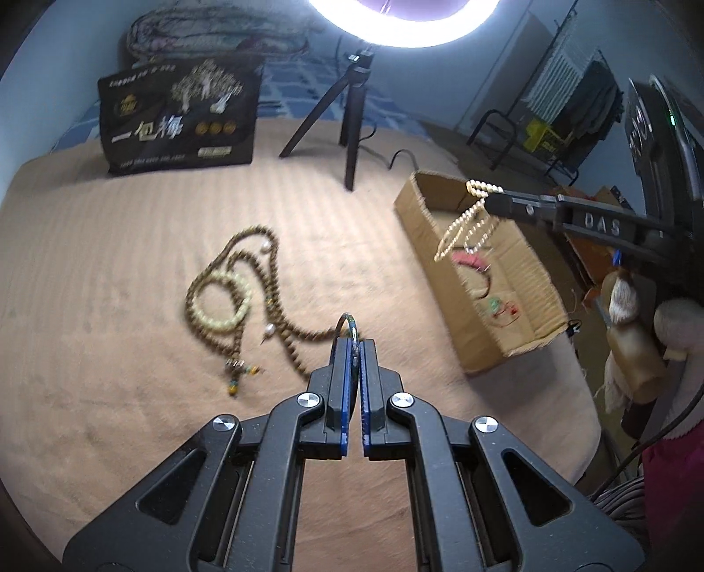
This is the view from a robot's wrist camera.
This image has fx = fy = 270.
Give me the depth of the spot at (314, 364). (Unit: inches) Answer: 8.7
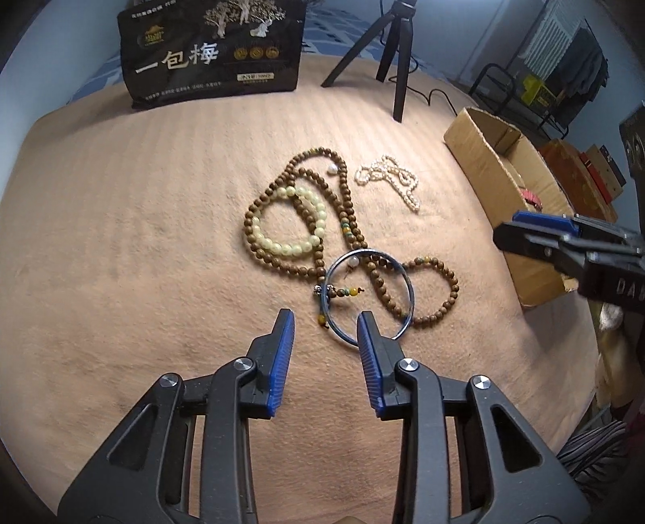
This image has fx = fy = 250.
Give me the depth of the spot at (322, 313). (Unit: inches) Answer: 6.4
